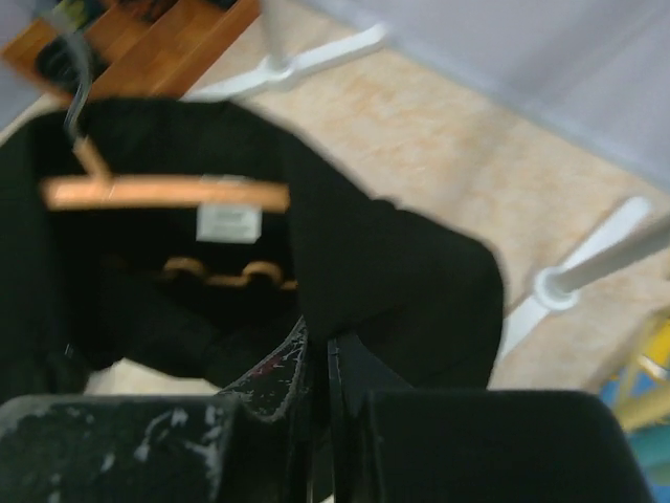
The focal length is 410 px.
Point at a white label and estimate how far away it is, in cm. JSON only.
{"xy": [222, 222], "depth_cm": 17.7}
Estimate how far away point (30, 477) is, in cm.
2.9
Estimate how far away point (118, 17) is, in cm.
65.3
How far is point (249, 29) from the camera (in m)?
0.694
